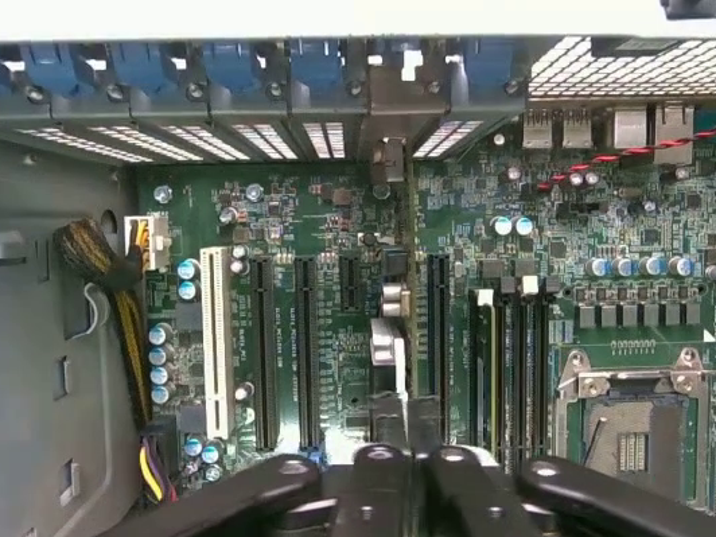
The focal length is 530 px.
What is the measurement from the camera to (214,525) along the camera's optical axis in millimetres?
88

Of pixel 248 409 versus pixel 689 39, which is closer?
pixel 689 39

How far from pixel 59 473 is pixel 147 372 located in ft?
0.20

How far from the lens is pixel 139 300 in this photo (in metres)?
0.24

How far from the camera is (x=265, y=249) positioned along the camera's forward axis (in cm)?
24.8

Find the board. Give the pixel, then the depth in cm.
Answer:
(337, 316), 25.1 cm

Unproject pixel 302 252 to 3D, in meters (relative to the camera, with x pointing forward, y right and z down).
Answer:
(0.248, -0.026, -0.008)

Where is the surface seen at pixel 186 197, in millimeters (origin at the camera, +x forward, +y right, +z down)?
(245, -79, -33)

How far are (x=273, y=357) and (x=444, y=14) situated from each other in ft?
0.61

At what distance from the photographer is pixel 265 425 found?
253 millimetres

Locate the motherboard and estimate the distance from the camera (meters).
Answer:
(618, 261), 0.244 meters

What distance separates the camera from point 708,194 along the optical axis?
0.25m

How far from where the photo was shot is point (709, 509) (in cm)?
25.9

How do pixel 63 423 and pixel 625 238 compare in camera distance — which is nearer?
pixel 63 423

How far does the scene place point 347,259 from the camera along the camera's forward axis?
0.25 meters

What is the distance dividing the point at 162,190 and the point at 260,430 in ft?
0.40

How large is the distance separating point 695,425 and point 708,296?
0.06 m

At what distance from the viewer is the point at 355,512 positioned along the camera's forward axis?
0.09 meters

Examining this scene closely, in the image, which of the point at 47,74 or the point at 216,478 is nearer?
the point at 47,74
